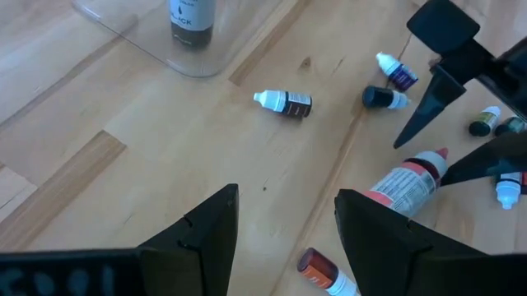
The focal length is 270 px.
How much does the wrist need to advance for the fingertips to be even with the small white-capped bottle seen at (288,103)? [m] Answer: 0.125
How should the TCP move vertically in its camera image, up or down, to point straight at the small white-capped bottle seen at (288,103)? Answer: up
